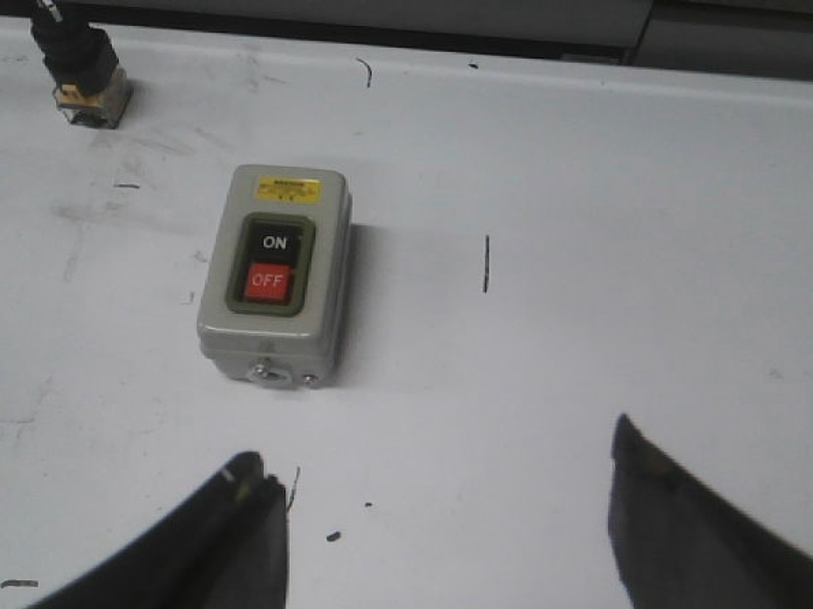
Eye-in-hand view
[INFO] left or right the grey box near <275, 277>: Left.
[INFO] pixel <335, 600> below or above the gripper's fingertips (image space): Below.
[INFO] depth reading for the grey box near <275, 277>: 29.8 cm.
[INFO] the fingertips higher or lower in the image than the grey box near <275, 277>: Lower.
